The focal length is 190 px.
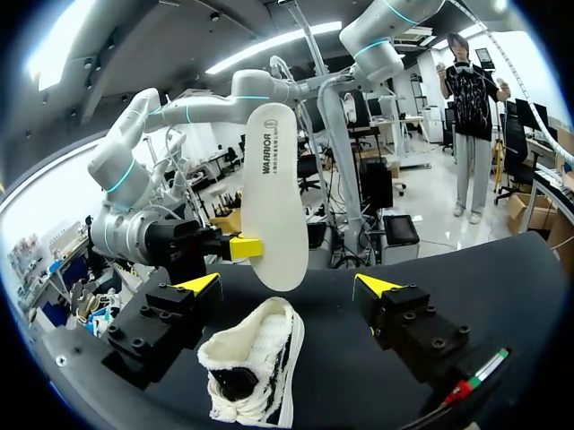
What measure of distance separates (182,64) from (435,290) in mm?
4966

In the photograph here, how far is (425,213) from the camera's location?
1.541m

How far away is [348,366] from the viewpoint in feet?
0.581

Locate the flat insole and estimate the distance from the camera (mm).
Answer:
[274,202], 226 mm

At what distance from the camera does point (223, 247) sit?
0.223 meters

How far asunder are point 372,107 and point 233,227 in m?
3.432

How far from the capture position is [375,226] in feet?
3.891

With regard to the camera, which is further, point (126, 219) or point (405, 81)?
point (405, 81)

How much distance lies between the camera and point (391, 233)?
0.973m

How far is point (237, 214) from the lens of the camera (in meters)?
2.314

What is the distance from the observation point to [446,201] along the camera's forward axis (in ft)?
5.148

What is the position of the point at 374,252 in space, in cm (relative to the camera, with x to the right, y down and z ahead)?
(55.3, 27.3, 111.8)

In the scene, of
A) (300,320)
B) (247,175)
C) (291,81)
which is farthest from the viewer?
(291,81)

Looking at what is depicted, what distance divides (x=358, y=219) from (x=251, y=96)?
3.037 ft

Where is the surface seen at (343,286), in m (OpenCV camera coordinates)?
(0.099, 0.137, 0.312)

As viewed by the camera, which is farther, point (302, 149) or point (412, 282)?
point (302, 149)

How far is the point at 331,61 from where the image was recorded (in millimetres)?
3661

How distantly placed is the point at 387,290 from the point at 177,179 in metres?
1.933
